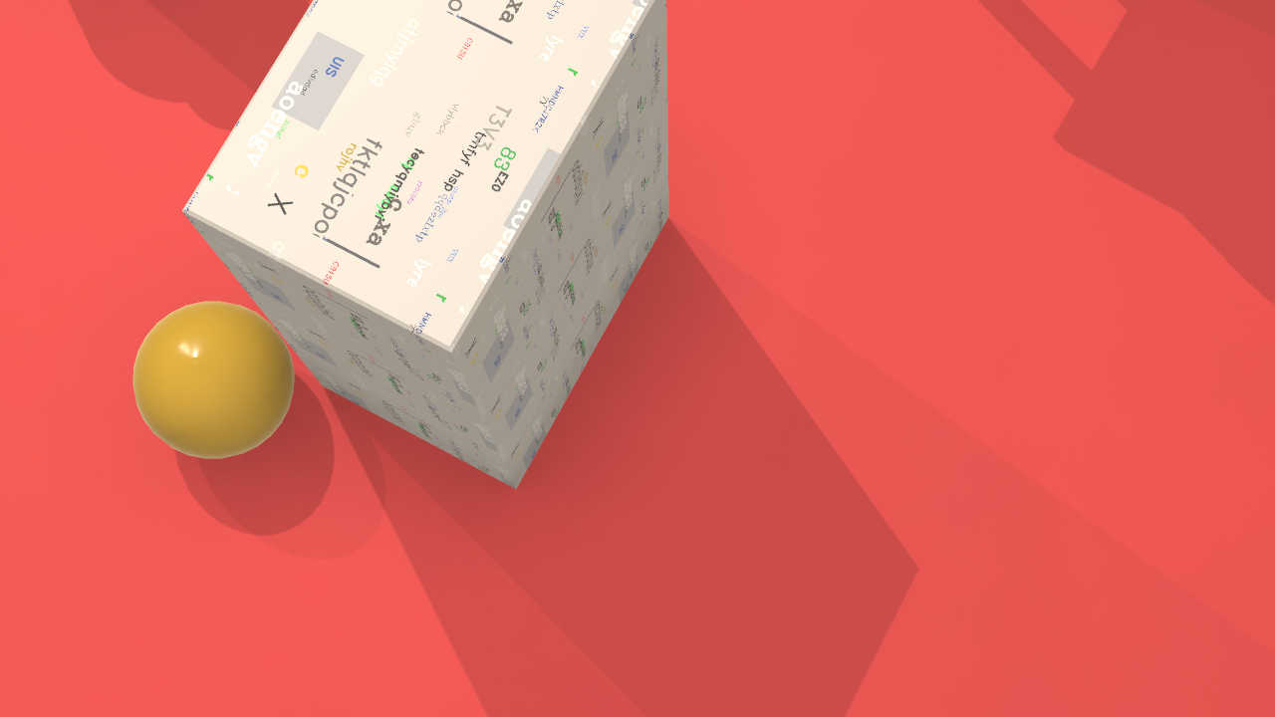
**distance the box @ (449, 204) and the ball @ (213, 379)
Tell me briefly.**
Around 138 mm, point to point.

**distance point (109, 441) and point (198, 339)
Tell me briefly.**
Around 58 mm, point to point.

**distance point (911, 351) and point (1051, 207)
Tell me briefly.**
Around 59 mm, point to point.

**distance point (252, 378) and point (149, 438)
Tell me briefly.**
Around 53 mm, point to point.

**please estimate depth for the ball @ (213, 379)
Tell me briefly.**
Roughly 491 mm from the viewpoint.

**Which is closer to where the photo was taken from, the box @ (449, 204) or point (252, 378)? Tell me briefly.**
The box @ (449, 204), it seems.

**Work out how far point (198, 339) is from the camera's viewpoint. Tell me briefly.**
I'd estimate 494 mm.

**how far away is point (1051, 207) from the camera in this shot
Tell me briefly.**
Point (1051, 207) sits about 542 mm away.

